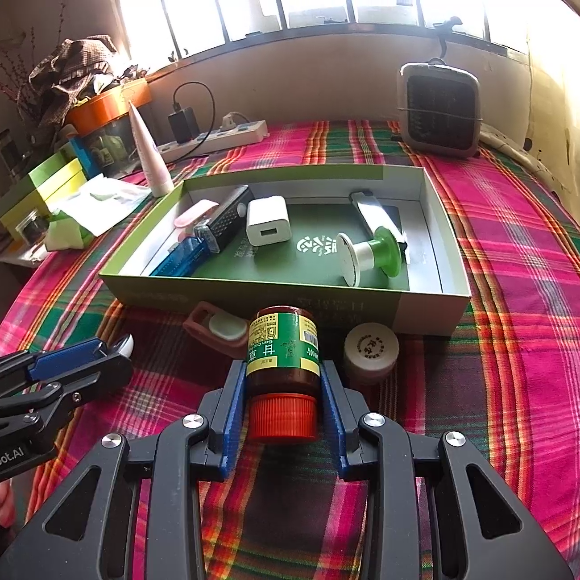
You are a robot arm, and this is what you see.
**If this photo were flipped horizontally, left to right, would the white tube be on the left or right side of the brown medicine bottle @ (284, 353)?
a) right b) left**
a

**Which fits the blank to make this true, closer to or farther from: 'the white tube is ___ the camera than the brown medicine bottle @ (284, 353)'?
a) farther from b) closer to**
a

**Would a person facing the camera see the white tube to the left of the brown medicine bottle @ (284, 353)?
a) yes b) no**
b

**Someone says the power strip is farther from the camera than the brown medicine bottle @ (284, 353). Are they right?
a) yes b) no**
a

